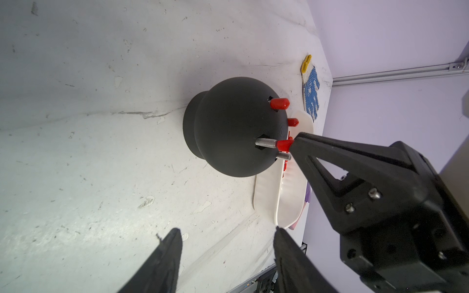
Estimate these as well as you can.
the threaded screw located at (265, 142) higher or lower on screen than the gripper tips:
higher
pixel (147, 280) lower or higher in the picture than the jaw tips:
lower
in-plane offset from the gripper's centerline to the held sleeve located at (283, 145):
right by 49 mm / up by 19 mm
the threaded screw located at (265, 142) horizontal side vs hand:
right
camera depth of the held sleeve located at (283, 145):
152 mm
